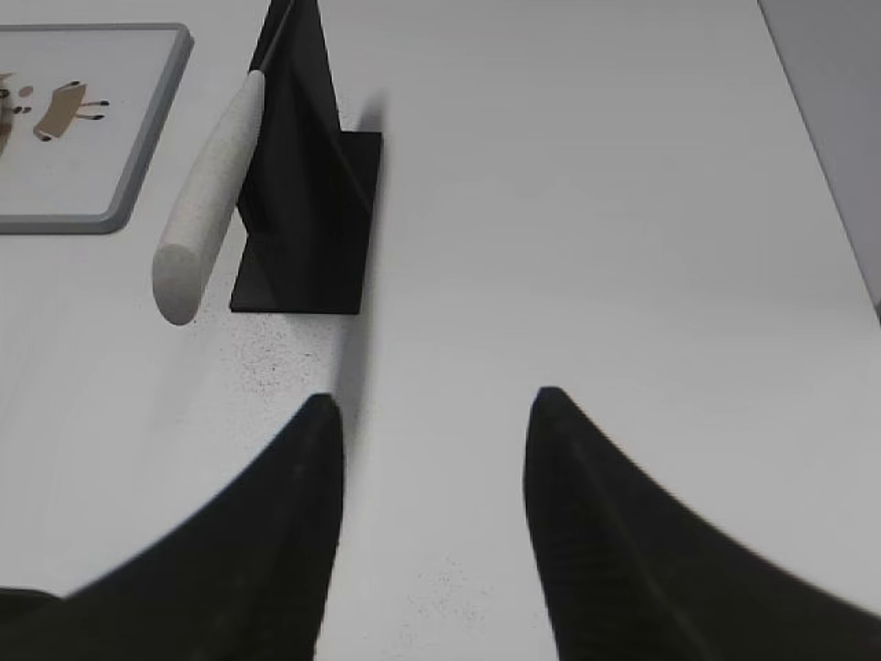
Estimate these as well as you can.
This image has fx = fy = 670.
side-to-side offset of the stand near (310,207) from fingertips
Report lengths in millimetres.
Left by 68 mm
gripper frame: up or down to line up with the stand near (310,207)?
Down
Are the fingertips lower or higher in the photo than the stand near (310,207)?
Lower
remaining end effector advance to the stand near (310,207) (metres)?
About 0.285 m
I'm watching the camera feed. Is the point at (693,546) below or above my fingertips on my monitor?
Below
